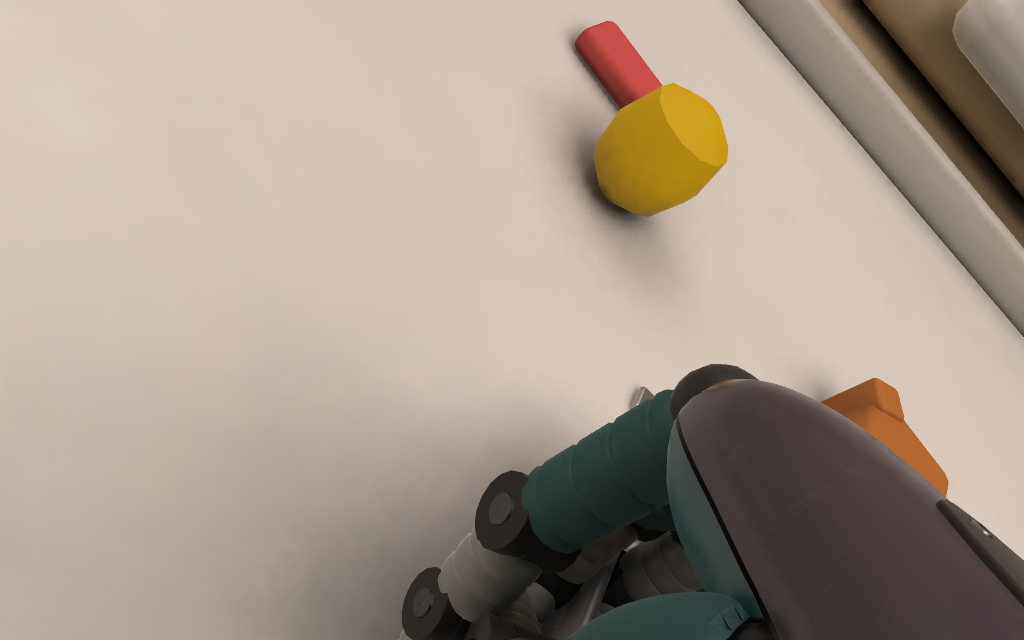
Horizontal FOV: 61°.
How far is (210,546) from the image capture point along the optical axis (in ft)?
0.65

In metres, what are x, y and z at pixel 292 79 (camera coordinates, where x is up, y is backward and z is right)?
(0.079, -0.284, -0.072)

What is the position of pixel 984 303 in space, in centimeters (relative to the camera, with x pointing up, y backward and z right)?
(1.2, -62.7, 34.1)

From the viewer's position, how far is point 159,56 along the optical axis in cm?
25.4

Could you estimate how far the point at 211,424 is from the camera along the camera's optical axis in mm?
212

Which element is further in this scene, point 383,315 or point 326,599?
point 383,315

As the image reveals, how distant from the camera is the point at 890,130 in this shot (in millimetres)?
605

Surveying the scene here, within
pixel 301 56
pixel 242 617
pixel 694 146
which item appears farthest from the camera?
pixel 694 146

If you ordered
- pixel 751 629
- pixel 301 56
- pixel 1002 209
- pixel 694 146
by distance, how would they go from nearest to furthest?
1. pixel 751 629
2. pixel 301 56
3. pixel 694 146
4. pixel 1002 209

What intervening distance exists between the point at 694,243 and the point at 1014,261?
355 mm

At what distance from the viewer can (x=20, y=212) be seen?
20.6 centimetres

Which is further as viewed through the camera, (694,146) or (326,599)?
(694,146)

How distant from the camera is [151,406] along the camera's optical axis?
205mm

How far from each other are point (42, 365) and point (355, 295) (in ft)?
0.29

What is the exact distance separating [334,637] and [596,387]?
136 millimetres

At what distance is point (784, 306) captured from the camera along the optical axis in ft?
1.41

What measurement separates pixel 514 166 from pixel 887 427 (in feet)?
0.64

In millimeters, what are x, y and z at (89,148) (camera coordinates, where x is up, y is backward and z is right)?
(45, -226, -110)

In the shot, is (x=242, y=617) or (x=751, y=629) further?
(x=242, y=617)

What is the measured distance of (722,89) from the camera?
1.653ft

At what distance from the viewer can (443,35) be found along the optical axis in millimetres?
350

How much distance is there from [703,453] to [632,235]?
258 millimetres

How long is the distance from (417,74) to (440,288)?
0.09 m
